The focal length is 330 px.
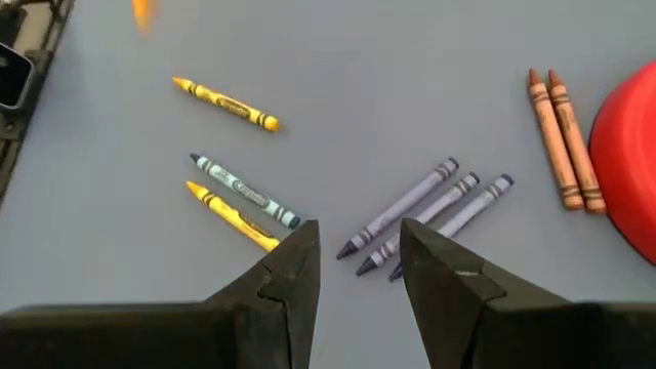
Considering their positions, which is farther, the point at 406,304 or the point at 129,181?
the point at 129,181

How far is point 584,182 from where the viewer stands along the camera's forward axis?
0.614ft

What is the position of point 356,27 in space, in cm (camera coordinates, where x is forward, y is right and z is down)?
(24.4, 2.1, -11.6)

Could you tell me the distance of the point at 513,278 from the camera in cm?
6.9

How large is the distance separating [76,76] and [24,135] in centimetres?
6.0

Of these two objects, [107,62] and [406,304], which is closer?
[406,304]

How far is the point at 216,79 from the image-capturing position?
248 millimetres

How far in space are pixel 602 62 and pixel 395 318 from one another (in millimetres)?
208

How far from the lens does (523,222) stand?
0.192 metres

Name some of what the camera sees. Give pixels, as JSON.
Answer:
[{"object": "blue-purple crayons", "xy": [425, 216]}]

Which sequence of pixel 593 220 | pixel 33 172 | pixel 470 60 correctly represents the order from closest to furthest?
pixel 593 220 < pixel 470 60 < pixel 33 172

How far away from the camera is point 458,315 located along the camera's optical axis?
0.069m

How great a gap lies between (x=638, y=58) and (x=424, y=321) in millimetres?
240

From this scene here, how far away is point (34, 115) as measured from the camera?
0.262 m

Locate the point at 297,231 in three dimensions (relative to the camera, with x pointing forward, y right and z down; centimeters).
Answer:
(9.4, -0.8, 1.3)

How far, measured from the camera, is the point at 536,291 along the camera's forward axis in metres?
0.063

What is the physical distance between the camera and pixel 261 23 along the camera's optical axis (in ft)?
0.842

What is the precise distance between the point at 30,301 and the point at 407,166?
26.2cm
